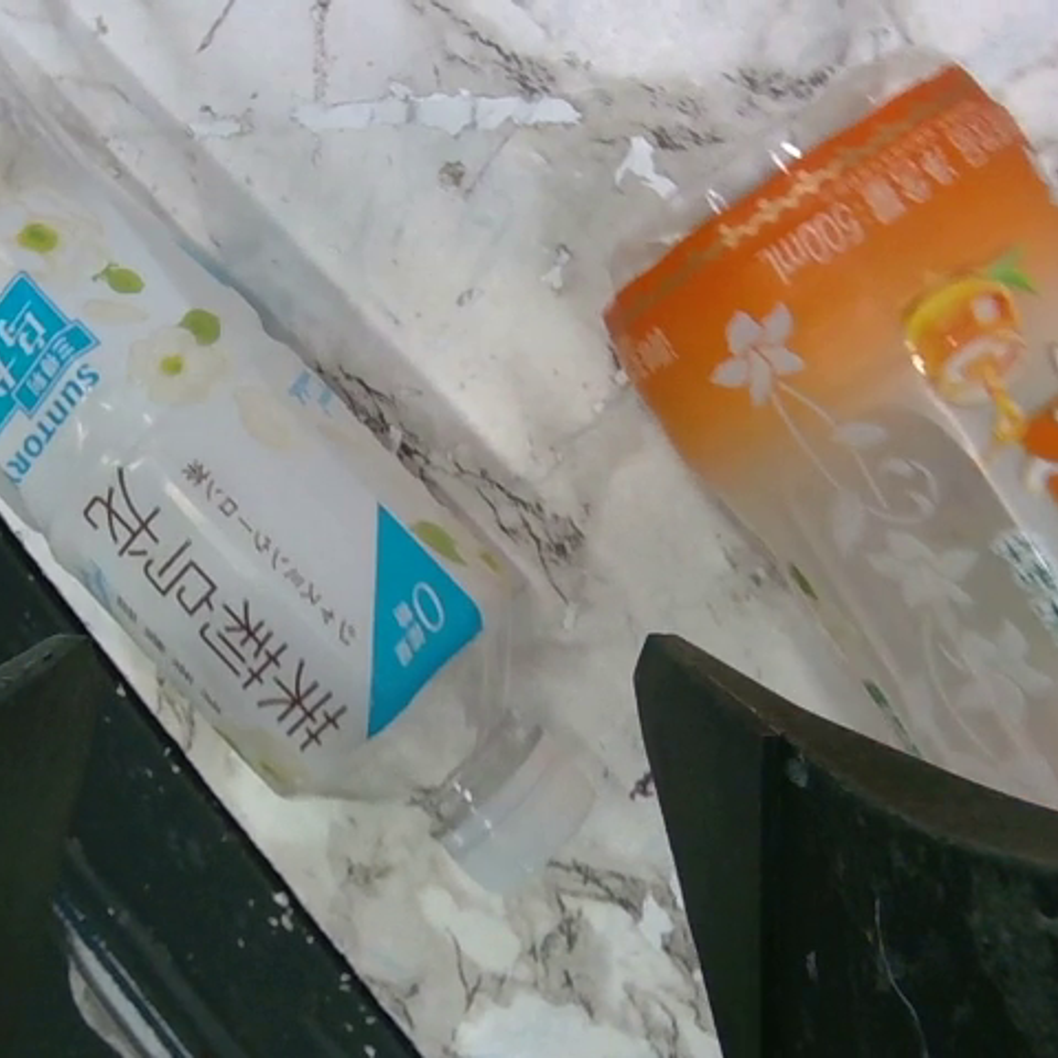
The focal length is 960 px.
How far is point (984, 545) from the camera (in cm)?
12.6
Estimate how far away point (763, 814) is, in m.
0.098
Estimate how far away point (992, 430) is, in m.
0.123
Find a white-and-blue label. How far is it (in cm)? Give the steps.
Position in the image: (214, 554)
Opposite edges: (85, 582), (301, 368)
Size in pixels = sqrt((301 - 85)**2 + (582 - 368)**2) = 304 px
True size ~ 5.7 cm
Depth = focal length * true size / size in pixels = 960 * 5.7 / 304 = 18.0 cm
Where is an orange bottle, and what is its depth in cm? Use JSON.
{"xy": [1006, 508], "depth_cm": 12.4}
